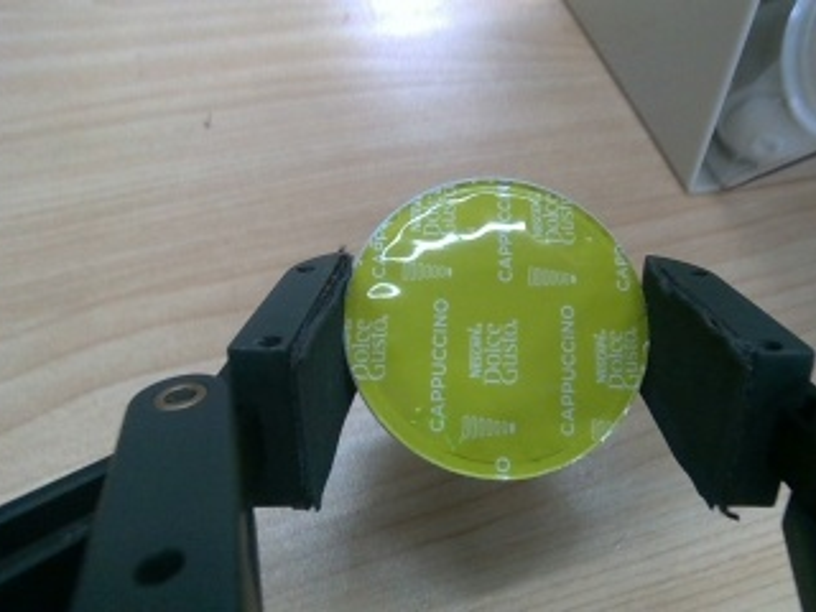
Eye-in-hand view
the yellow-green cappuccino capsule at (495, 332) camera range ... 86 mm
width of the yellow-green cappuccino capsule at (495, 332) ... 48 mm
